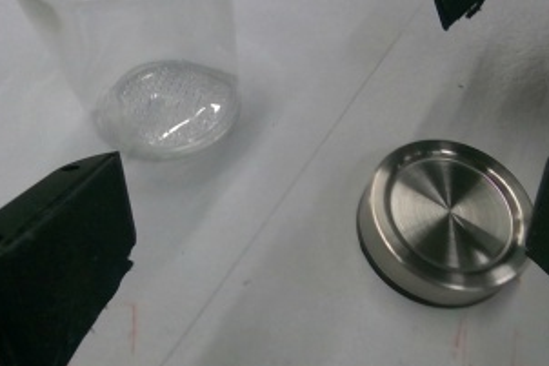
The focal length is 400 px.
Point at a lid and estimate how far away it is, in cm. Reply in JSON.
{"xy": [442, 221], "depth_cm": 16.0}
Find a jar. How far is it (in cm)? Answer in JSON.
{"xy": [148, 68], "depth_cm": 21.4}
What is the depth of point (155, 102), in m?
0.203
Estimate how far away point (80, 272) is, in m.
0.069
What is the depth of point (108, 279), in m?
0.075
